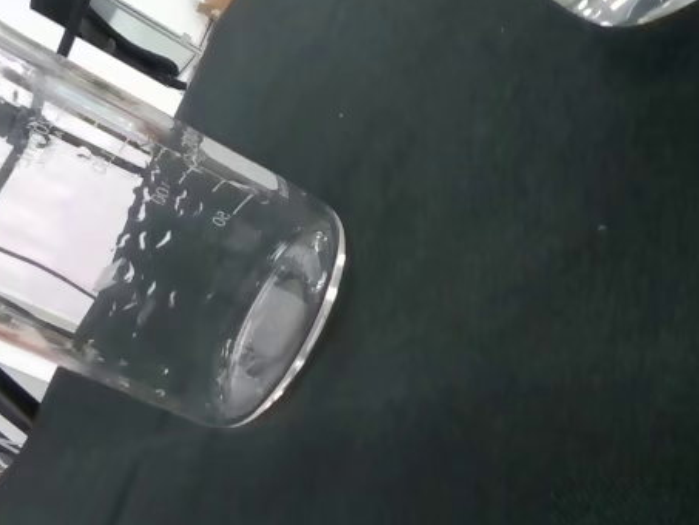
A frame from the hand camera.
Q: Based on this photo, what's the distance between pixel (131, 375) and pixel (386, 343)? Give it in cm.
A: The distance is about 6.3 cm.
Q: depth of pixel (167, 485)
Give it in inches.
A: Somewhere near 10.1 in.
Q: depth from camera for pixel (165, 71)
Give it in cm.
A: About 355.7 cm from the camera.
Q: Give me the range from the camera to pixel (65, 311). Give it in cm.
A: I'd say 20.1 cm.
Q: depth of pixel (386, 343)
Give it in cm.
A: The camera is 18.5 cm from pixel (386, 343).
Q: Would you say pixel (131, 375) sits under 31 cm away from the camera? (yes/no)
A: yes
